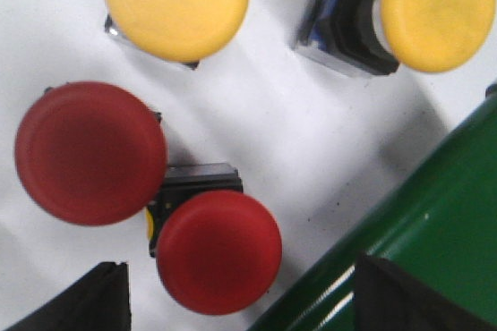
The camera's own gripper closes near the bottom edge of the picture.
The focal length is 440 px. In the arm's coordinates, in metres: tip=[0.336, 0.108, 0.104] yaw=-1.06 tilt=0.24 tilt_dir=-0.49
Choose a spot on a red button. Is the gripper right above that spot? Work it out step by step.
Red button: at (90, 154)
Where the gripper would land: (227, 286)
Error right in the picture ≈ -0.038 m
Error up in the picture ≈ 0.039 m
Picture right, in the arm's axes = (cos(yaw), sin(yaw)) = (cos(-1.06), sin(-1.06)) = (0.489, -0.872)
Picture up, in the arm's axes = (-sin(yaw), cos(yaw)) = (0.872, 0.489)
Move = error right × picture right + error up × picture up = -0.038 × (0.489, -0.872) + 0.039 × (0.872, 0.489) = (0.015, 0.052) m
New position = tip + move = (0.336, 0.108) + (0.015, 0.052) = (0.351, 0.160) m
Length of the move = √(0.015² + 0.052²) = 0.054 m
Lined up (within 0.02 m)? 0.054 ≥ 0.02, so no
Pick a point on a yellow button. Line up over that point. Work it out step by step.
Yellow button: at (184, 28)
Where the gripper would land: (227, 286)
Error right in the picture ≈ -0.014 m
Error up in the picture ≈ 0.073 m
Picture right, in the arm's axes = (cos(yaw), sin(yaw)) = (cos(-1.06), sin(-1.06)) = (0.489, -0.872)
Picture up, in the arm's axes = (-sin(yaw), cos(yaw)) = (0.872, 0.489)
Move = error right × picture right + error up × picture up = -0.014 × (0.489, -0.872) + 0.073 × (0.872, 0.489) = (0.057, 0.048) m
New position = tip + move = (0.336, 0.108) + (0.057, 0.048) = (0.393, 0.156) m
Length of the move = √(0.057² + 0.048²) = 0.075 m
Lined up to begin with (within 0.02 m)? 0.075 ≥ 0.02, so no
